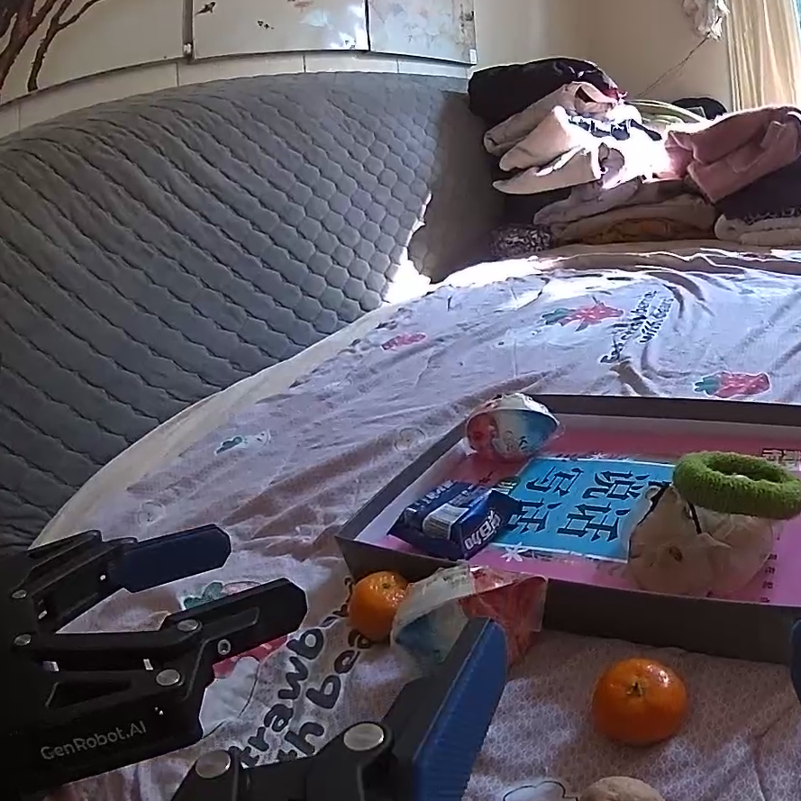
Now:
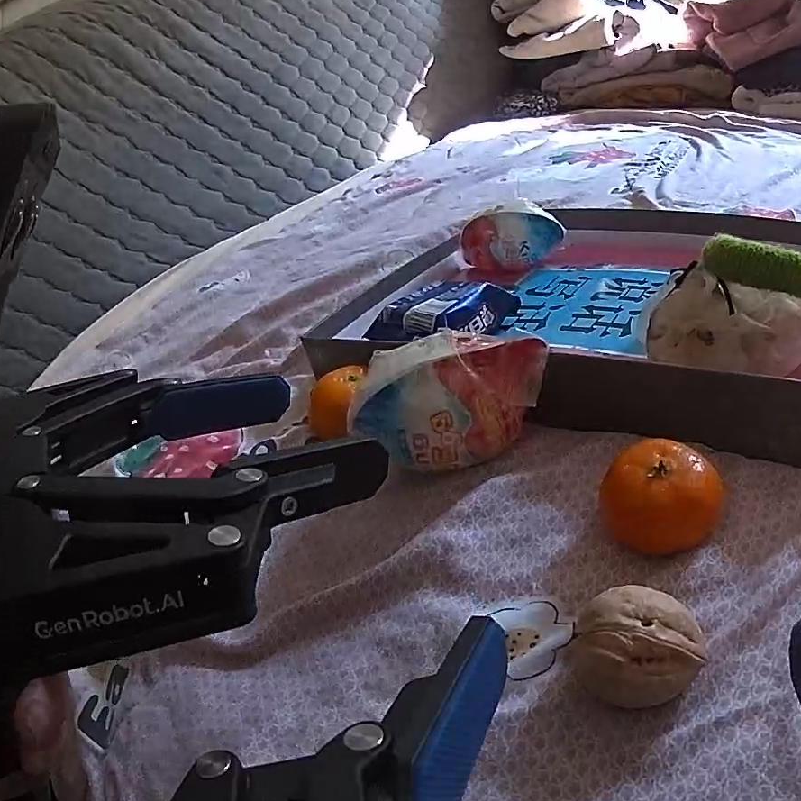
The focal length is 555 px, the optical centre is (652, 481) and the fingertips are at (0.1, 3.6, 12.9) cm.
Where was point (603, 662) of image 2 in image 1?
out of view
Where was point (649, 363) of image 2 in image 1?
[630, 588]
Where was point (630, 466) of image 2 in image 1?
[614, 684]
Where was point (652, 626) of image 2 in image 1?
out of view
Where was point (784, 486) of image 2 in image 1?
[739, 682]
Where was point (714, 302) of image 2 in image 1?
[684, 521]
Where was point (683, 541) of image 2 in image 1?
[656, 737]
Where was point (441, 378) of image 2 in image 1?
[465, 611]
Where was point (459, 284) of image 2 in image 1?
[469, 485]
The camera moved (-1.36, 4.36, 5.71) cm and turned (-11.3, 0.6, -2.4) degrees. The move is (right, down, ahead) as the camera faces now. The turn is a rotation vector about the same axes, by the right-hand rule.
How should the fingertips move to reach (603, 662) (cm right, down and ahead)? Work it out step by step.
Same point in image 1: out of view, so can't triangulate
Depth ≈ 13.2 cm
Right of the camera ≈ -1.2 cm
Down from the camera ≈ 4.5 cm
Offset = (right, down, depth) - fingertips = (-1.2, 4.5, 13.2) - (0.1, 3.6, 12.9) = (-1.3, 0.9, 0.3) cm
Would closing now pinch that exact spot? yes
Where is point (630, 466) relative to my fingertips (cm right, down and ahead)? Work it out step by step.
Same point in image 1: (614, 684)
Lens distortion: too large to triangulate
Depth ≈ 17.2 cm
Right of the camera = (x - centre x) * depth / focal length = (630 - 652) * 17.2 / 555 = -0.7 cm
Down from the camera = (y - centre y) * depth / focal length = (466 - 481) * 17.2 / 555 = -0.5 cm
Offset = (right, down, depth) - fingertips = (-0.7, -0.5, 17.2) - (0.1, 3.6, 12.9) = (-0.8, -4.1, 4.3) cm
Would closing now pinch that exact spot? no
